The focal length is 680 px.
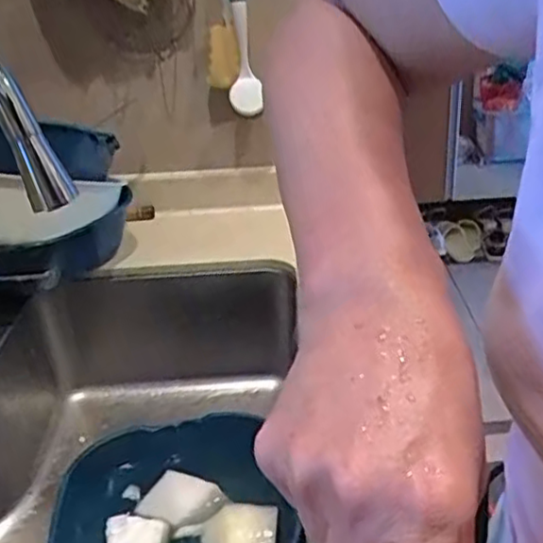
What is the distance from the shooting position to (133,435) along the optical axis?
0.798 m

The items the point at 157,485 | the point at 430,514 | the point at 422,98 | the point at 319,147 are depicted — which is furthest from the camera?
the point at 157,485

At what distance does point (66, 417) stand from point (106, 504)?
229 millimetres

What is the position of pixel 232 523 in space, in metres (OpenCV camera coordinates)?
(-0.041, 0.266, 0.719)

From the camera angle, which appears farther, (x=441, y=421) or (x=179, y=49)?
(x=179, y=49)

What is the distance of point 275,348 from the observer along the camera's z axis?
98.4 centimetres

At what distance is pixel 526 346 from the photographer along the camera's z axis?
27.0 cm

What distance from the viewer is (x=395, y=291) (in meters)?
0.238

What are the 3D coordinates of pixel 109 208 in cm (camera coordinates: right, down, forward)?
(-21.6, -8.4, 92.0)

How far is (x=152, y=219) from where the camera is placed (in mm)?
1043

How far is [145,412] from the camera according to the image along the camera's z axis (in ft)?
3.193

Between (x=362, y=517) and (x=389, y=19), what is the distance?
0.782 feet

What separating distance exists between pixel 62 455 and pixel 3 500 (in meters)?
0.094

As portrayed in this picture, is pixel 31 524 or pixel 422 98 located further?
pixel 31 524

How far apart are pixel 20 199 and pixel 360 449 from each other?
28.08 inches

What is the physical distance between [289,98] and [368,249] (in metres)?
0.111

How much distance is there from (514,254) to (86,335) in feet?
2.567

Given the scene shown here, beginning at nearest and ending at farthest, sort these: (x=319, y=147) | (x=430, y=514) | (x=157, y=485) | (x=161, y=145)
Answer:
(x=430, y=514), (x=319, y=147), (x=157, y=485), (x=161, y=145)

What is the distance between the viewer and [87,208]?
0.868 m

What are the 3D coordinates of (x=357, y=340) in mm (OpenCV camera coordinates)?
(29, 24, 231)

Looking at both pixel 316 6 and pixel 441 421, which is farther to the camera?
pixel 316 6

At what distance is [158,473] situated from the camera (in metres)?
0.780

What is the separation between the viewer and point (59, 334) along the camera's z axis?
931mm
